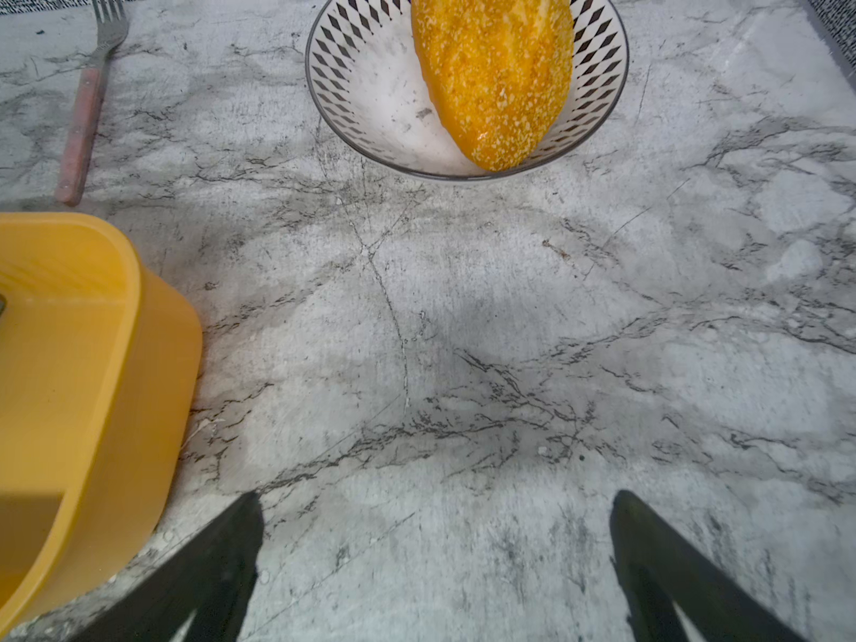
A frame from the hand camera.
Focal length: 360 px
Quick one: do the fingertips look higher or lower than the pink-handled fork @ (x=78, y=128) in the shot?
Lower.

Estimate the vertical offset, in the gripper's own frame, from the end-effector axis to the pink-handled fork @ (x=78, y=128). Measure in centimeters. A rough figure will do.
8 cm up.

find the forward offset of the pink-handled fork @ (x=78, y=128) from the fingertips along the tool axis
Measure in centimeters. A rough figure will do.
24 cm.

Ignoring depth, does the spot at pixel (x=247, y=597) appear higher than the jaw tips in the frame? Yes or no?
No.

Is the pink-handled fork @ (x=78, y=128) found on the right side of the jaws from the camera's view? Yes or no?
No.

